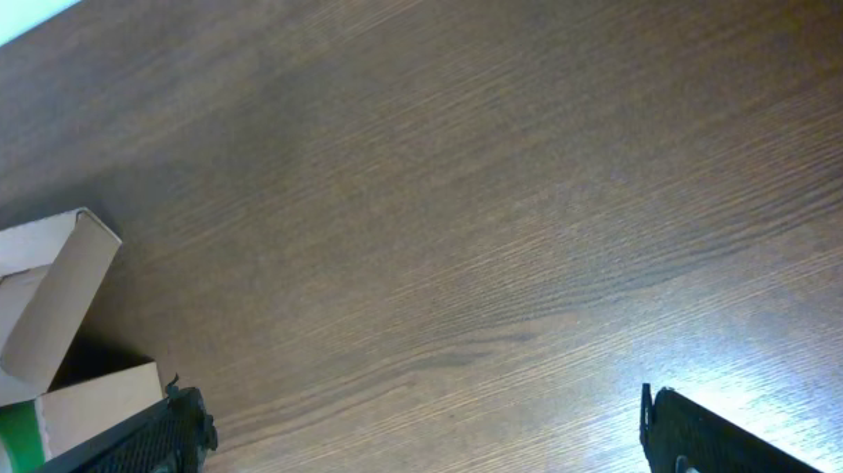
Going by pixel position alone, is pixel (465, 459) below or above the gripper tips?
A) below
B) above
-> A
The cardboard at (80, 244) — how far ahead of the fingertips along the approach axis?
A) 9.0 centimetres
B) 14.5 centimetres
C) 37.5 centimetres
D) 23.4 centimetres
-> D
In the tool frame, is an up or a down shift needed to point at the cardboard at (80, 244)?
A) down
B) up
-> A
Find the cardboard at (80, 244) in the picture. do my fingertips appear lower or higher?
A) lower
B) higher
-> A
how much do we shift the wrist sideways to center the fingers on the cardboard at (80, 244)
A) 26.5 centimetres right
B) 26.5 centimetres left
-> B
